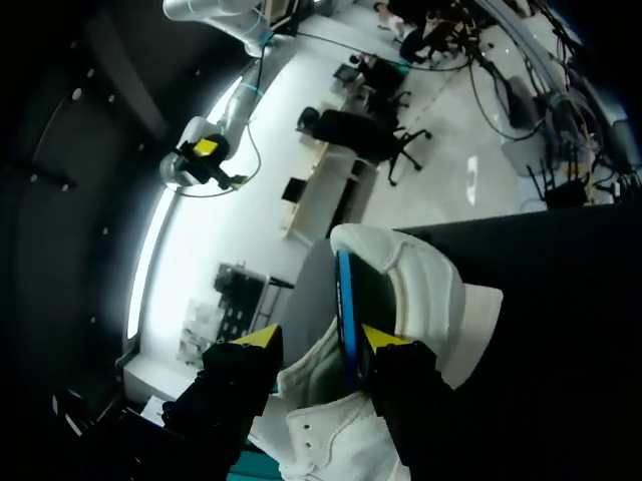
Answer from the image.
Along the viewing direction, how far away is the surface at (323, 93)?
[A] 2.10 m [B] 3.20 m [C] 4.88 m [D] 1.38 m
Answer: [B]
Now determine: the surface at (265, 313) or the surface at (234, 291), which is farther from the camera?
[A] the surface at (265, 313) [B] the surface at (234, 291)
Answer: [A]
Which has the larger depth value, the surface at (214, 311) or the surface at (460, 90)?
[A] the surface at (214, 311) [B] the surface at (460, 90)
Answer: [A]
